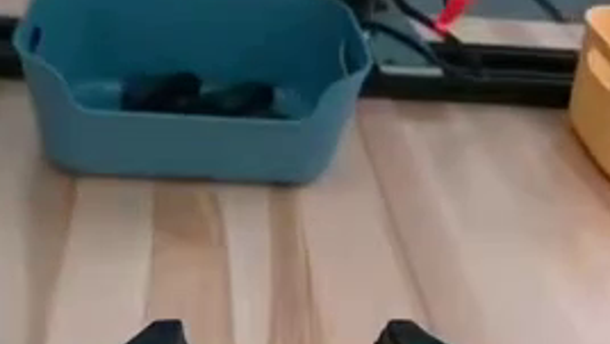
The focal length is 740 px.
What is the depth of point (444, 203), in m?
0.46
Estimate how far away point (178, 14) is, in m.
0.52
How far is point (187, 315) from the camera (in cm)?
36.0
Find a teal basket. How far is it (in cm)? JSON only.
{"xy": [114, 28], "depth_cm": 51.6}
